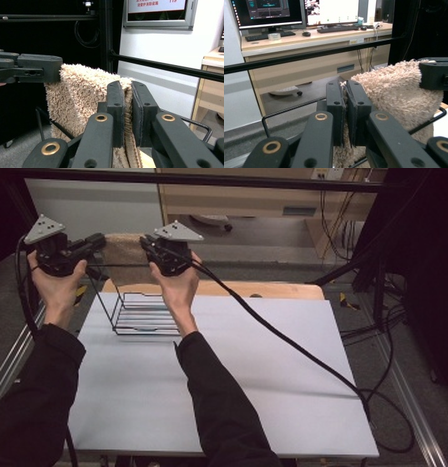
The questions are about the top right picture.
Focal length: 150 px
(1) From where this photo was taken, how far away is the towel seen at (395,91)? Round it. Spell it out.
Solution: Fourteen centimetres
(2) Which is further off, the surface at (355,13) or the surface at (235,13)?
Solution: The surface at (355,13)
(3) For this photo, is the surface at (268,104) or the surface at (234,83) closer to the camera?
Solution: The surface at (234,83)
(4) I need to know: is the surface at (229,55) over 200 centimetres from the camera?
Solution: No
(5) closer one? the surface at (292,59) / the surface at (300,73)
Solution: The surface at (292,59)
